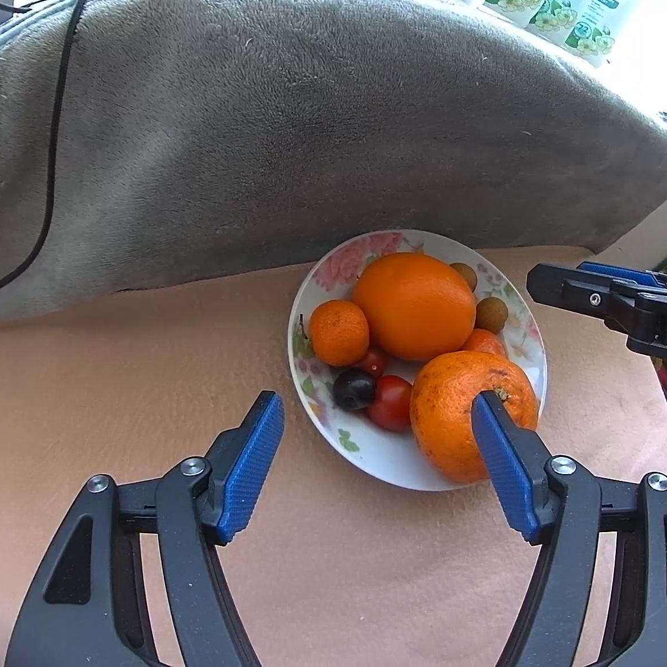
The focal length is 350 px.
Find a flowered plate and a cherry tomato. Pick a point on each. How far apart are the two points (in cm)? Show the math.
Flowered plate: at (392, 457), depth ~ 17.9 cm
Cherry tomato: at (389, 411), depth ~ 19.0 cm
Gap across the image ~ 2.4 cm
Depth gap = 19.0 - 17.9 = 1.1 cm
Straight-line distance = sqrt(gap across the image**2 + depth gap**2) = sqrt(2.4**2 + 1.1**2) = 2.6 cm
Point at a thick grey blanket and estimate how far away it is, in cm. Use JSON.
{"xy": [250, 118], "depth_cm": 11.3}
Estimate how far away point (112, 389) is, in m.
0.166
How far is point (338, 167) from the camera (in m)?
0.159
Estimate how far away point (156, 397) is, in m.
0.174
